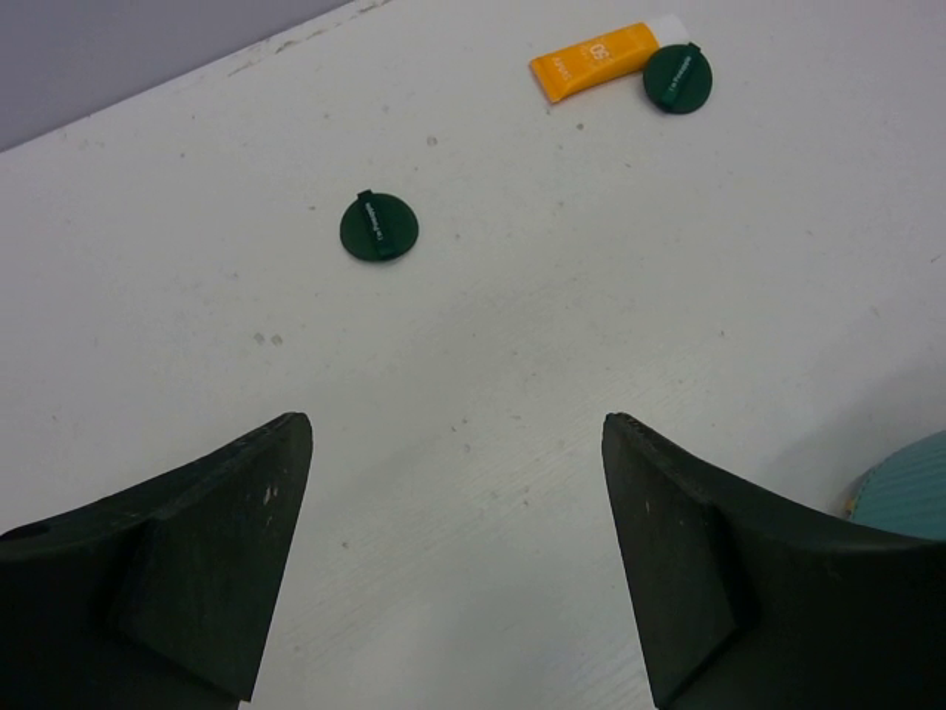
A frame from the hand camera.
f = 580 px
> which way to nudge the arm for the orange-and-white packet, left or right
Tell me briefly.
Right.
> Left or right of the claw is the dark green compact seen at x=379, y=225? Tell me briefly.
Left for the dark green compact seen at x=379, y=225.
